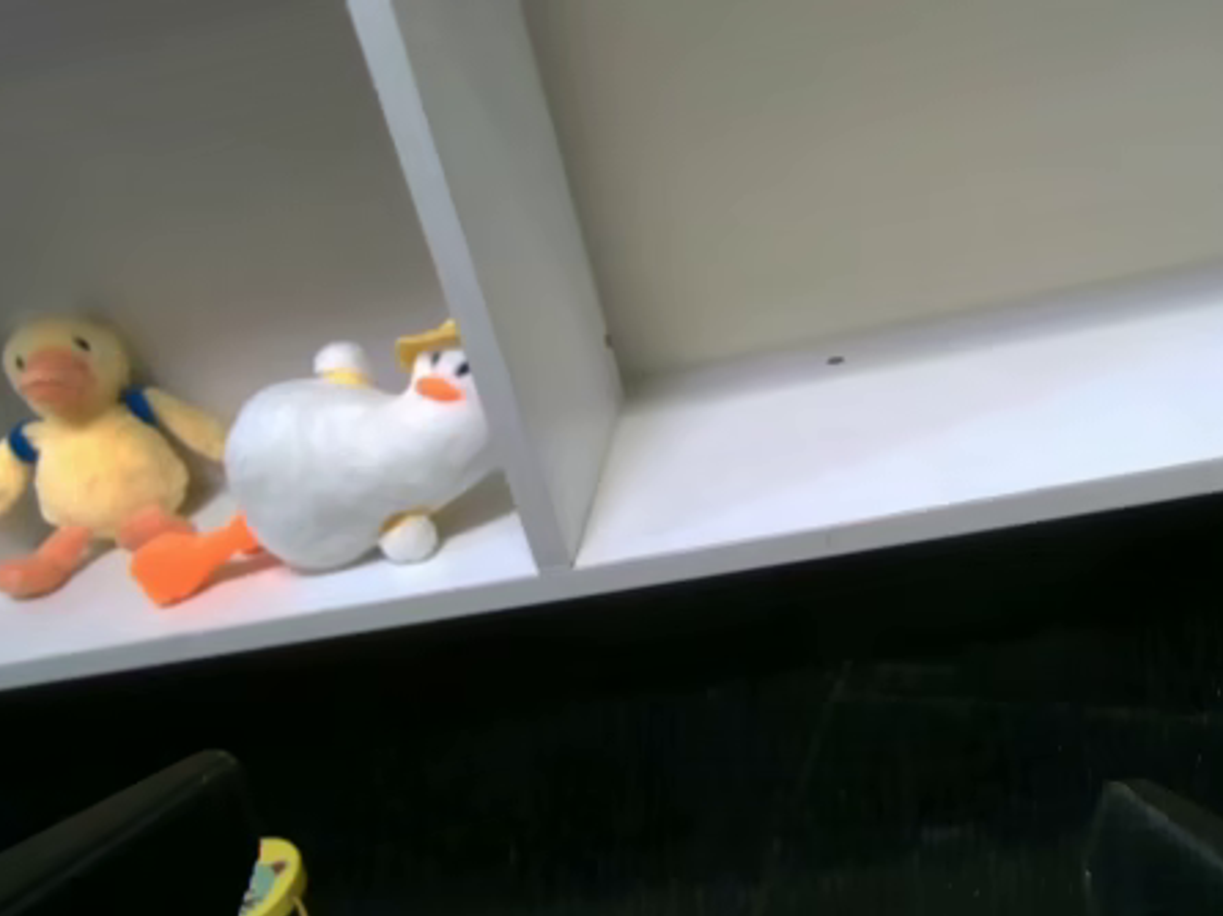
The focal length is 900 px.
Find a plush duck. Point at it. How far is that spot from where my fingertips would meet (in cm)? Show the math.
Where the fingertips would meet: pixel (683, 778), depth ≈ 9.9 cm
Plush duck: pixel (91, 451), depth ≈ 42.0 cm
Ahead = object depth - fingertip depth = 42.0 - 9.9 = 32.1 cm
Right of the fingertips ≈ -27.7 cm
Down from the fingertips ≈ -5.5 cm
Straight-line distance = √(ahead² + right² + down²) = √(32.1² + (-27.7)² + (-5.5)²) = 42.8 cm
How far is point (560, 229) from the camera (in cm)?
40.7
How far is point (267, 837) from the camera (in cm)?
36.4
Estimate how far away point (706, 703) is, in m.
0.375
